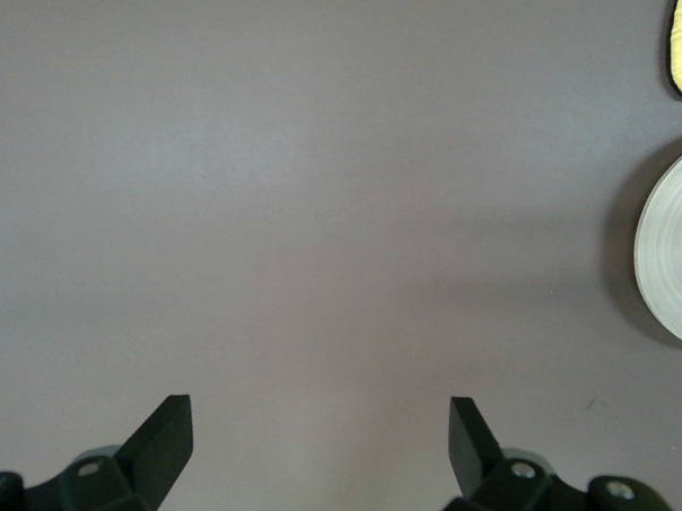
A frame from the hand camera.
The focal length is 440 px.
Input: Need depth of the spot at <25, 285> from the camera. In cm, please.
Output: I'd say 63.2 cm.
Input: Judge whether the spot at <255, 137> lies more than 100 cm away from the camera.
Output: no
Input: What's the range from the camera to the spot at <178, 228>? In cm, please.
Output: It's 60.5 cm away.
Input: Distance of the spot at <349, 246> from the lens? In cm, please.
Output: Estimated at 59.5 cm.
